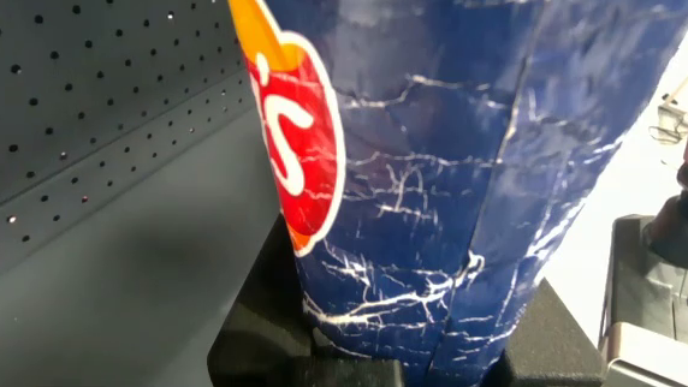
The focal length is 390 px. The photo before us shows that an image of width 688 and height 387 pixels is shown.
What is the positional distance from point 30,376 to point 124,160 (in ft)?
0.582

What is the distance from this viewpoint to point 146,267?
31.6 cm

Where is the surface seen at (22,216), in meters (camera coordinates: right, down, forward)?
(-0.235, 0.017, 0.288)

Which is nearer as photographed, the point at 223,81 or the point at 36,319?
the point at 36,319

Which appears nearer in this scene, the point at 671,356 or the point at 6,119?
the point at 6,119

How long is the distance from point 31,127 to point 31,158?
0.074 ft

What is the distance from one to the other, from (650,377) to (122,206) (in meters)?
0.526

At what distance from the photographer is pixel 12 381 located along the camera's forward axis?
24.4 centimetres

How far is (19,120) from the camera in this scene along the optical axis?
0.261 meters

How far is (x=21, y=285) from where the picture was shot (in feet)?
0.944

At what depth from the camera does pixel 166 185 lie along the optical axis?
38.0 centimetres

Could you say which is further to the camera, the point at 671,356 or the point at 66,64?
the point at 671,356

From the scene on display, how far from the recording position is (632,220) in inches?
21.00

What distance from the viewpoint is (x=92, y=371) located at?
0.256 meters

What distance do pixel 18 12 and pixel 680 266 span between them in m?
0.674

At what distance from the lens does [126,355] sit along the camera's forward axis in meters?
0.267

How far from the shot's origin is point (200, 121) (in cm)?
42.5

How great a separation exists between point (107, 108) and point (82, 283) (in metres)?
0.137

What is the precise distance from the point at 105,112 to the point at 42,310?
0.154m

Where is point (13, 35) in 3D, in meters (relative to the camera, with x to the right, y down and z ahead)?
(-0.200, -0.096, 0.239)

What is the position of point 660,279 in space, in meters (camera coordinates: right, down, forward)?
(0.378, 0.103, 0.460)
